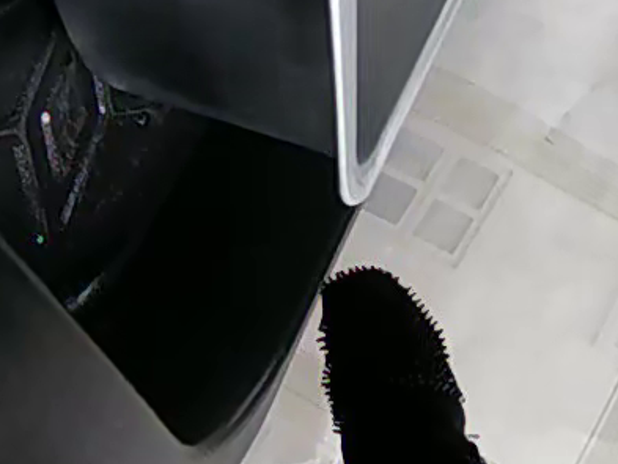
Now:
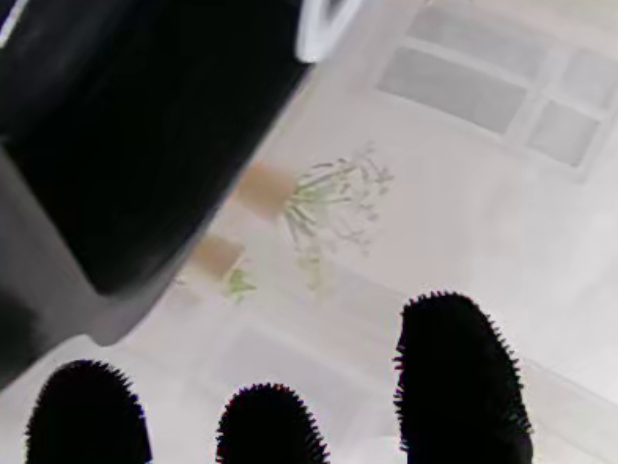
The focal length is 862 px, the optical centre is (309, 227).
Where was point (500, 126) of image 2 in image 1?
[394, 218]
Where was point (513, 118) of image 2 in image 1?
[405, 212]
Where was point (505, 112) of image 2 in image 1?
[399, 206]
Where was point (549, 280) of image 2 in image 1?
hidden
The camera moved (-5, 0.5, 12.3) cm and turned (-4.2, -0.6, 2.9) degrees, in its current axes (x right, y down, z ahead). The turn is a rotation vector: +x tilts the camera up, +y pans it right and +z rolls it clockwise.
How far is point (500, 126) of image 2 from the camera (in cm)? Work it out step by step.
Same point in image 1: (394, 218)
Lens distortion: small
Corrected for the turn = (394, 218) rotated by (4.2, 0.6, -2.9) degrees = (401, 150)
Parallax in x = 401 - 500 = -99 px
Pixels from centre = 401 - 309 = 92 px
Depth = (focal length * move right - pixels from centre * move ahead) / parallax = (862 * (-5) - 92 * 12.3) / (-99) = (-4310 - 1131.6) / (-99) = -5441.6 / (-99) = 55.0 cm
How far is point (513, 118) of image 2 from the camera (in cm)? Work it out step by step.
Same point in image 1: (405, 212)
Lens distortion: small
Corrected for the turn = (405, 212) rotated by (4.2, 0.6, -2.9) degrees = (412, 143)
Parallax in x = 412 - 513 = -101 px
Pixels from centre = 412 - 309 = 103 px
Depth = (focal length * move right - pixels from centre * move ahead) / parallax = (862 * (-5) - 103 * 12.3) / (-101) = (-4310 - 1266.9) / (-101) = -5576.9 / (-101) = 55.2 cm
